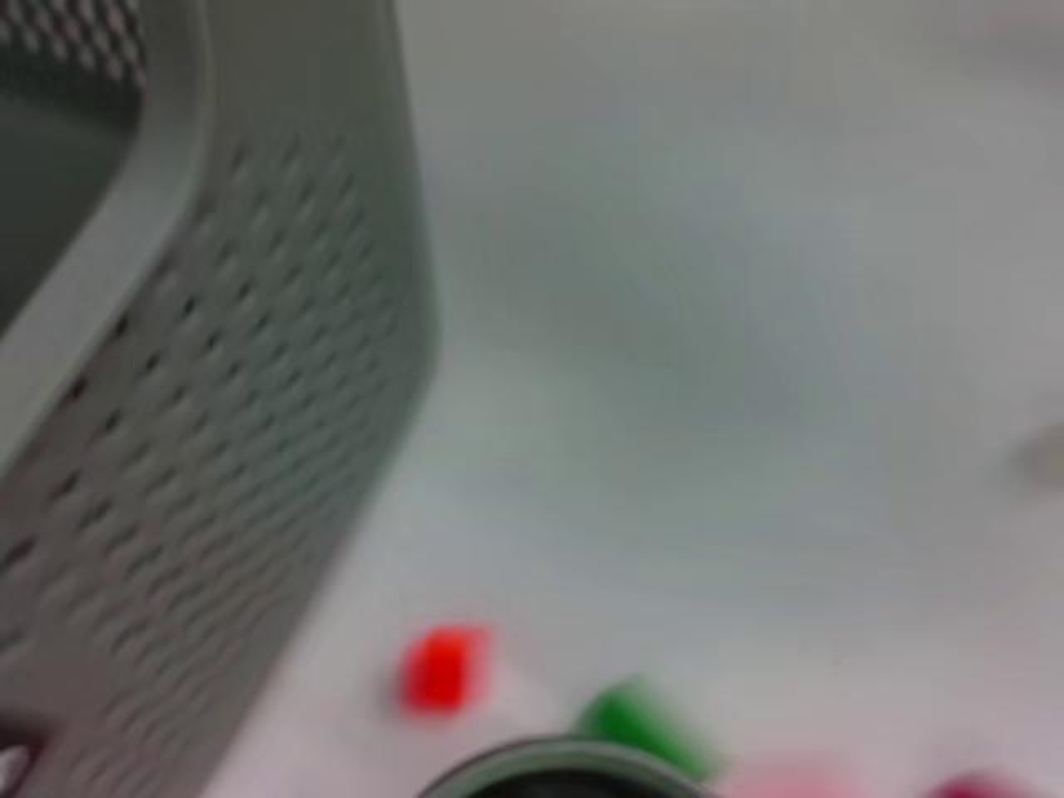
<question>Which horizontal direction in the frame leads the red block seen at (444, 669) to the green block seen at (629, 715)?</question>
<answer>right</answer>
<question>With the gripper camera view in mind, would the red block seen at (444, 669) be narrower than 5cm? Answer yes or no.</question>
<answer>Yes</answer>
